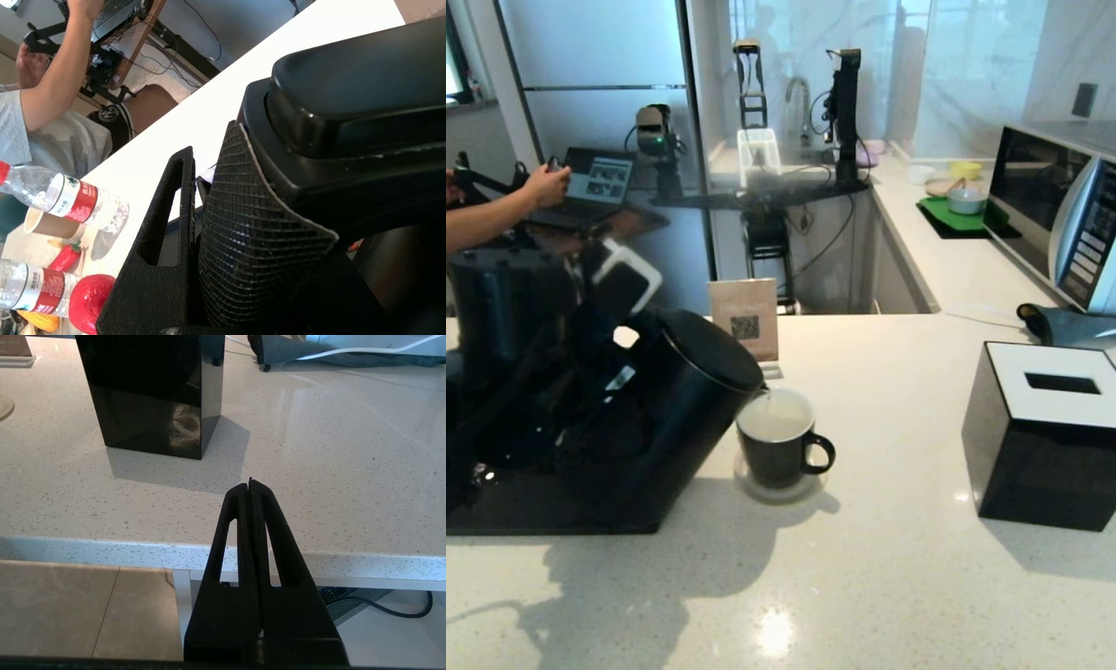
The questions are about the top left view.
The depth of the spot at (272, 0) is 1673 millimetres.
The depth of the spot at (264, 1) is 1674 millimetres.
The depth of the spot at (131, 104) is 1278 millimetres.
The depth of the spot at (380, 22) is 376 millimetres.
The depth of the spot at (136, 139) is 656 millimetres.
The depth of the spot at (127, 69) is 1063 millimetres.
